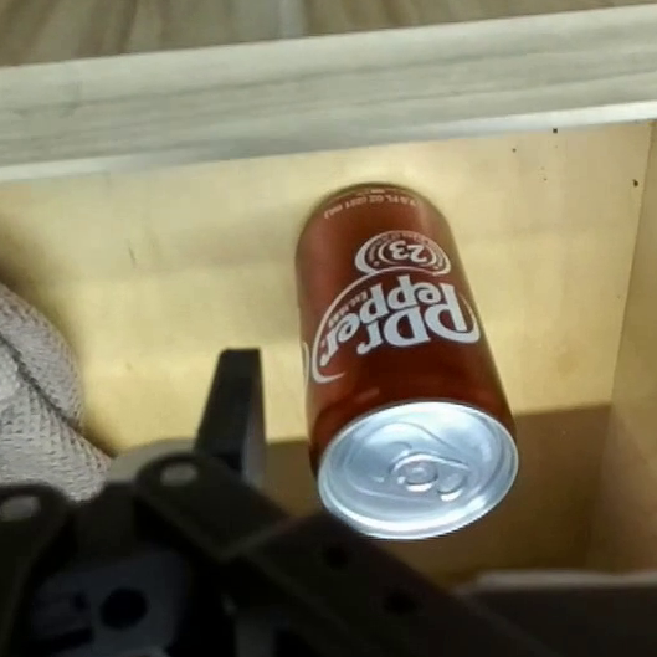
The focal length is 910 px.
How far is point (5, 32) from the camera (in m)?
0.179
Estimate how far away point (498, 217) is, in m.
0.318
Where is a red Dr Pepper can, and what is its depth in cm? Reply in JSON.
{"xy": [409, 414], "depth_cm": 23.5}
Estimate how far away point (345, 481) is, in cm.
24.6
